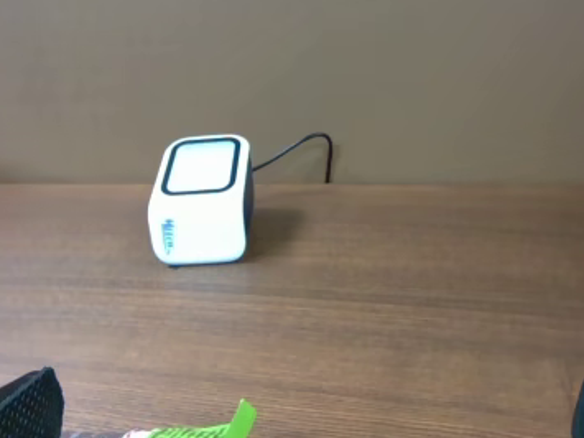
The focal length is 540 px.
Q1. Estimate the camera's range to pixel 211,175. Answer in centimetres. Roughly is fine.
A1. 51 centimetres

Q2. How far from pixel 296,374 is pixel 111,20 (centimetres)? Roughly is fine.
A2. 47 centimetres

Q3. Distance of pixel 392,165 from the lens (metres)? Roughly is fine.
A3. 0.62 metres

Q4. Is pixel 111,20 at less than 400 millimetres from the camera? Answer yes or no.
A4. no

